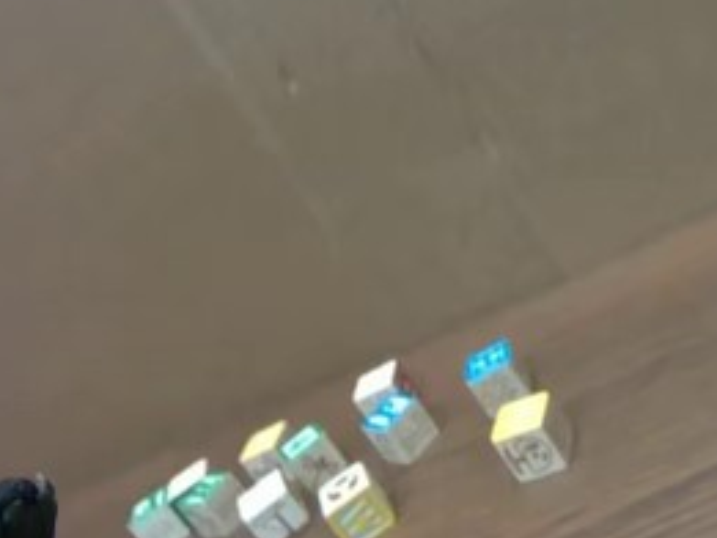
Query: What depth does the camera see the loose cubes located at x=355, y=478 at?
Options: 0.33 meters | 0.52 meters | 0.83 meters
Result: 0.52 meters
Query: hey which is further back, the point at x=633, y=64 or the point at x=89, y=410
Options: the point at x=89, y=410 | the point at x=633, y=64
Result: the point at x=89, y=410
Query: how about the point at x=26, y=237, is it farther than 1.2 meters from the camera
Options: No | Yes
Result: No
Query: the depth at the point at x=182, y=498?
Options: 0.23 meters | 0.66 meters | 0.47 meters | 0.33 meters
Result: 0.66 meters
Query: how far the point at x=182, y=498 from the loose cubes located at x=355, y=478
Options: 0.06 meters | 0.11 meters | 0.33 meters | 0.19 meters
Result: 0.19 meters
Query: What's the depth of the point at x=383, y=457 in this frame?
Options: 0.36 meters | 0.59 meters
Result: 0.59 meters
